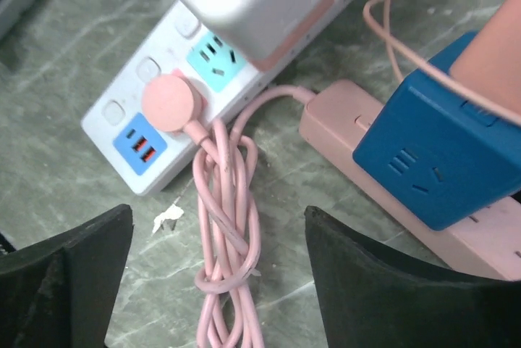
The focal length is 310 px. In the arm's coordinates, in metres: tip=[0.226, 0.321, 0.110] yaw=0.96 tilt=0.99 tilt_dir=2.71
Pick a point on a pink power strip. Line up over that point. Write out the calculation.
Pink power strip: pixel (483, 246)
Going straight down, the gripper lands at: (243, 209)
Offset right in the picture ~ 0.126 m
Offset up in the picture ~ -0.017 m
Picture right, in the arm's axes = (cos(yaw), sin(yaw)) = (cos(0.96), sin(0.96)) = (0.574, 0.819)
Picture up, in the arm's axes = (-sin(yaw), cos(yaw)) = (-0.819, 0.574)
Move = offset right * picture right + offset up * picture up = 0.126 * (0.574, 0.819) + (-0.017) * (-0.819, 0.574) = (0.086, 0.093) m
New position = tip + move = (0.226, 0.321) + (0.086, 0.093) = (0.312, 0.414) m
Length of the move = sqrt(0.086**2 + 0.093**2) = 0.127 m
Lined up already (within 0.02 m)? 0.127 >= 0.02, so no
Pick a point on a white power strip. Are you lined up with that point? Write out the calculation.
White power strip: pixel (148, 155)
Going straight down, the gripper lands at: (243, 209)
Offset right in the picture ~ -0.072 m
Offset up in the picture ~ 0.038 m
Picture right, in the arm's axes = (cos(yaw), sin(yaw)) = (cos(0.96), sin(0.96)) = (0.574, 0.819)
Picture up, in the arm's axes = (-sin(yaw), cos(yaw)) = (-0.819, 0.574)
Move = offset right * picture right + offset up * picture up = -0.072 * (0.574, 0.819) + 0.038 * (-0.819, 0.574) = (-0.072, -0.037) m
New position = tip + move = (0.226, 0.321) + (-0.072, -0.037) = (0.154, 0.284) m
Length of the move = sqrt((-0.072)**2 + (-0.037)**2) = 0.081 m
Lined up (within 0.02 m)? 0.081 >= 0.02, so no
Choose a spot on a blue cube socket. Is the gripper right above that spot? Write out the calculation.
Blue cube socket: pixel (442, 152)
Going straight down, the gripper lands at: (243, 209)
Offset right in the picture ~ 0.097 m
Offset up in the picture ~ 0.025 m
Picture right, in the arm's axes = (cos(yaw), sin(yaw)) = (cos(0.96), sin(0.96)) = (0.574, 0.819)
Picture up, in the arm's axes = (-sin(yaw), cos(yaw)) = (-0.819, 0.574)
Move = offset right * picture right + offset up * picture up = 0.097 * (0.574, 0.819) + 0.025 * (-0.819, 0.574) = (0.035, 0.094) m
New position = tip + move = (0.226, 0.321) + (0.035, 0.094) = (0.261, 0.415) m
Length of the move = sqrt(0.035**2 + 0.094**2) = 0.100 m
Lined up (within 0.02 m)? 0.100 >= 0.02, so no
